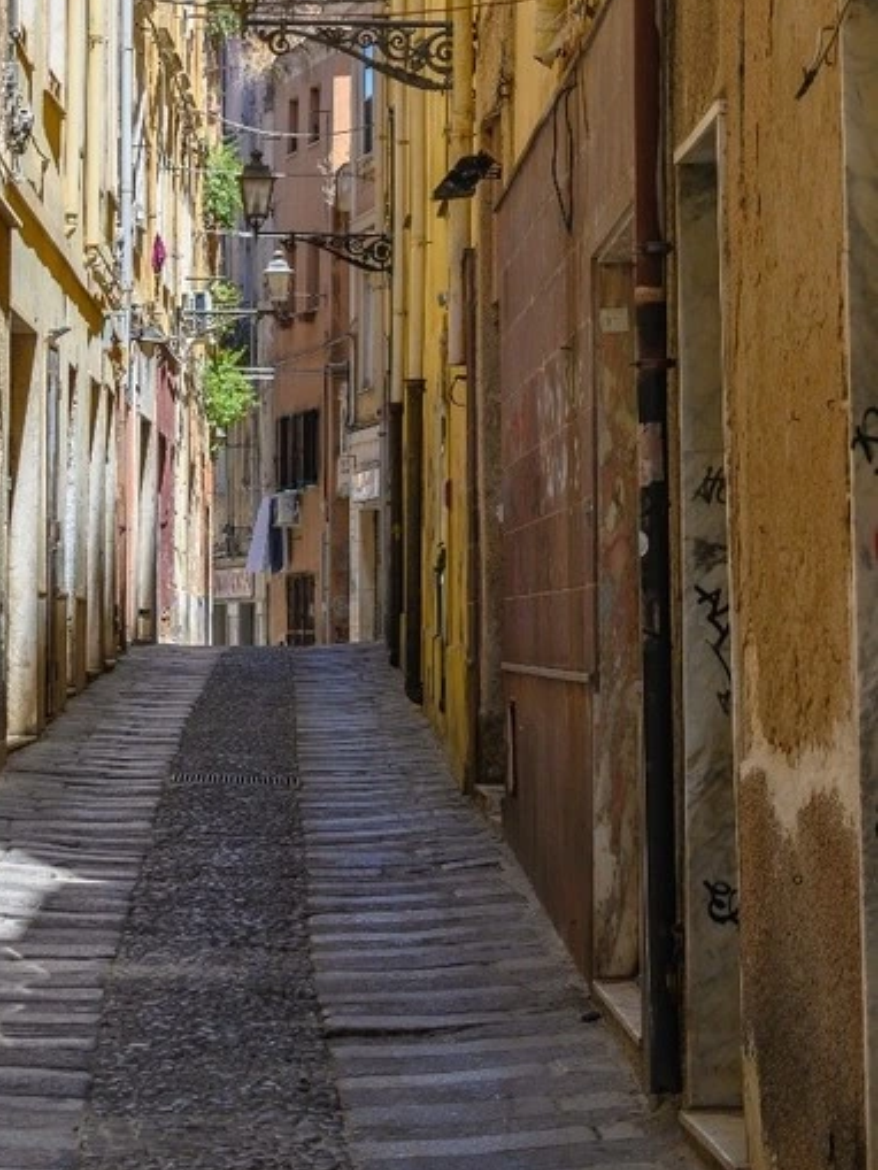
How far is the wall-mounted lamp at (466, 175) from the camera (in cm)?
1497.7
